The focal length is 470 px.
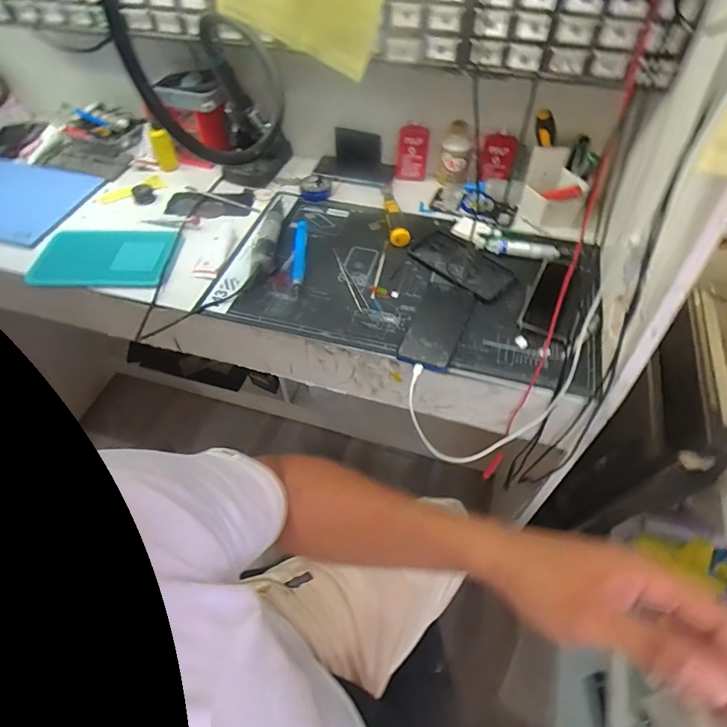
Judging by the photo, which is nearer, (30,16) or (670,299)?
(670,299)

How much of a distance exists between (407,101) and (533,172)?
9.93 inches

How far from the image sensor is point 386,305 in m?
0.704

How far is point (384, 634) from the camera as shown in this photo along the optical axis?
590 mm

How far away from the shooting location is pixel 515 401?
637 mm

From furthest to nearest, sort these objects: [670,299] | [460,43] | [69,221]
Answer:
[69,221], [460,43], [670,299]

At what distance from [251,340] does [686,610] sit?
56.8 centimetres

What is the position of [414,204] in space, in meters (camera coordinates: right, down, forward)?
(0.099, -0.308, 0.902)

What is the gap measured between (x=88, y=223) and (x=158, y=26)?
0.323 meters

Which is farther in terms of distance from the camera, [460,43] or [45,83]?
[45,83]

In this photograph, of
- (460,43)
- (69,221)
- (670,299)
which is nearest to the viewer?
(670,299)

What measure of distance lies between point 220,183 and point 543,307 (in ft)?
2.000

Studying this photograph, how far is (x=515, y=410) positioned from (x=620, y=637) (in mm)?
411

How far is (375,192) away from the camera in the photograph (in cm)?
87.0

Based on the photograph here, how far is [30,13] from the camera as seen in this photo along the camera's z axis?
0.656 m

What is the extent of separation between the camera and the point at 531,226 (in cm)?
82.7

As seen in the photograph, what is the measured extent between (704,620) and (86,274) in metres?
0.806

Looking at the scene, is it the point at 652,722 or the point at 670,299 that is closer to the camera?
the point at 670,299

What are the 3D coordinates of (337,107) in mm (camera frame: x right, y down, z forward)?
(-46, -457, 831)

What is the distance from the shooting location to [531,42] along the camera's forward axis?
63.2 centimetres

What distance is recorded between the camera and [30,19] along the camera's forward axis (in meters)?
0.668

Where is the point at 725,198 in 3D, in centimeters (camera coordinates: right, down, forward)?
(32.7, -15.0, 42.2)

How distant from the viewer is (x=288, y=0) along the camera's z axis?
0.488 m
